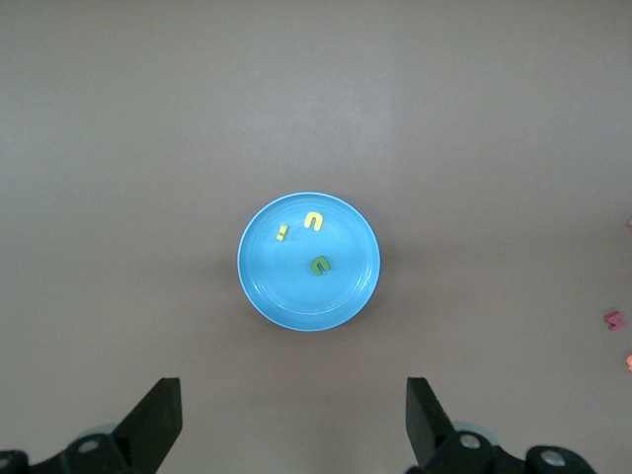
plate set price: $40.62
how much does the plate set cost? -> the plate set costs $40.62.
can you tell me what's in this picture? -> a blue plate with two yellow pieces and a green one on it sits on a plain greyish surface, with dark gripper parts at the bottom and a few small reddish pieces at the right edge.
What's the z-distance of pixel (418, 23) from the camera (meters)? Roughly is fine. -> about 0.50 m
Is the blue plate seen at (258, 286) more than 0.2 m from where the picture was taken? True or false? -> true
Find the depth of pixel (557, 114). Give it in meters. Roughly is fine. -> about 0.52 m
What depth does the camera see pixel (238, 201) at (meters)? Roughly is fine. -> about 0.54 m
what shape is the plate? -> the plate is round.
